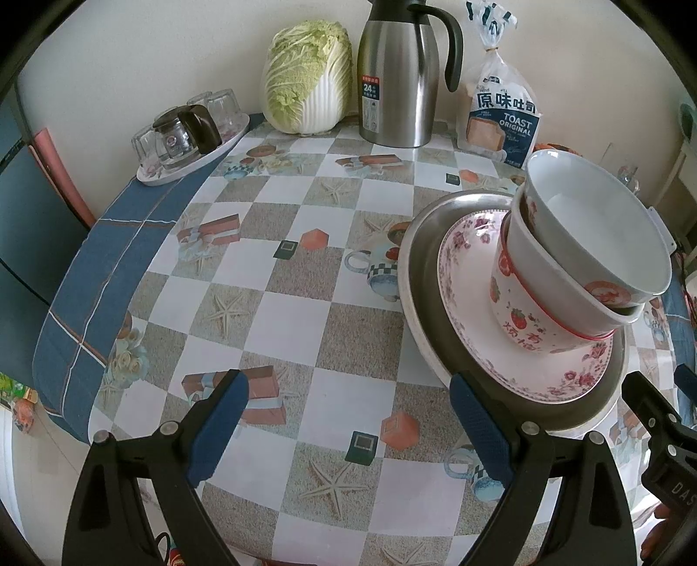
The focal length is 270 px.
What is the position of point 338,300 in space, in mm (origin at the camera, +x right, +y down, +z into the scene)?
(-8, 1, 241)

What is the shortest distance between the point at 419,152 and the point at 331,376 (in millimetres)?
355

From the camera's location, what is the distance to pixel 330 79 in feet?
0.97

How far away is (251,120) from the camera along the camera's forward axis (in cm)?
46.3

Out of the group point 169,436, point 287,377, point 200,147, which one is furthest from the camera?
point 200,147

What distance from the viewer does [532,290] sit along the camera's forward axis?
12.2 centimetres

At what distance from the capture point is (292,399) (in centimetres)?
19.9

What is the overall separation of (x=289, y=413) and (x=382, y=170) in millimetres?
317

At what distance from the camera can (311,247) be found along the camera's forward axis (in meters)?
0.27

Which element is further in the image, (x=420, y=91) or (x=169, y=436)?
(x=420, y=91)

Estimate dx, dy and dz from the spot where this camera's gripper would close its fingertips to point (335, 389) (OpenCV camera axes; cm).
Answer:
(-0.9, 3.6, 7.1)

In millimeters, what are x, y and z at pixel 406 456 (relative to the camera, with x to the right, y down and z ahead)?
(44, 117, 173)

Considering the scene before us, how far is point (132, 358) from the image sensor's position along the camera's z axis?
0.22 m

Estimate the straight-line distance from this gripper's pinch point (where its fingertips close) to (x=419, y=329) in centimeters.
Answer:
5.3

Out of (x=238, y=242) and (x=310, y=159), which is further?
(x=310, y=159)

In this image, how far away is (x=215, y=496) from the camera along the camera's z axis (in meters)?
0.15

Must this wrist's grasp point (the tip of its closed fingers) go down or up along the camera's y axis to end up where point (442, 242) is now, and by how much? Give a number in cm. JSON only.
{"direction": "up", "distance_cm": 7.9}

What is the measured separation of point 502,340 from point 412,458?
11.3cm

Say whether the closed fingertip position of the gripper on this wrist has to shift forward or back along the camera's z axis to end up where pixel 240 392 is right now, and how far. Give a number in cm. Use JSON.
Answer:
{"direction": "back", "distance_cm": 3.2}

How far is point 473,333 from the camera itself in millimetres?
178

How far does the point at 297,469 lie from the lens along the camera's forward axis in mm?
171

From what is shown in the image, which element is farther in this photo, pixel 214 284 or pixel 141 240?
pixel 141 240

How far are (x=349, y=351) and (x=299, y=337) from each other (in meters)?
0.04

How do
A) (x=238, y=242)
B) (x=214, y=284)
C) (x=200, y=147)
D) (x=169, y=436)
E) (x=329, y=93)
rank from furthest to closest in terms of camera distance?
(x=200, y=147)
(x=329, y=93)
(x=238, y=242)
(x=214, y=284)
(x=169, y=436)

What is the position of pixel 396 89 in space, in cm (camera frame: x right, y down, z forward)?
(7.0, -30.0, 29.1)

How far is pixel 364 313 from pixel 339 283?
1.53 inches

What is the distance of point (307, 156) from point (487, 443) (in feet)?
1.35
